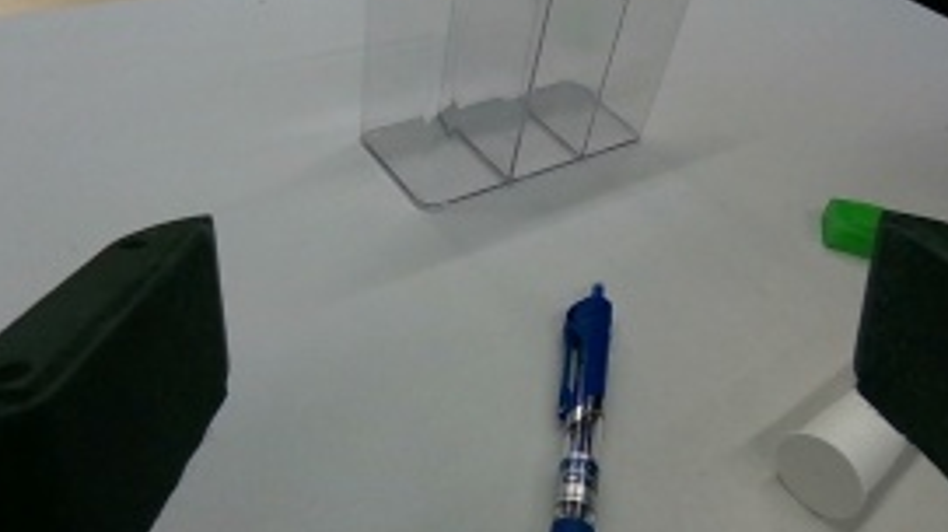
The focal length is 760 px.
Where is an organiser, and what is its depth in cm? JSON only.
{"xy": [522, 40], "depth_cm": 27.4}
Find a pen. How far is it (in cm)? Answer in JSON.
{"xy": [578, 449], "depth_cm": 22.1}
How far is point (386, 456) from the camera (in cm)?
21.8
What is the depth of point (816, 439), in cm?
21.6
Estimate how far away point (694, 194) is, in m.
0.342
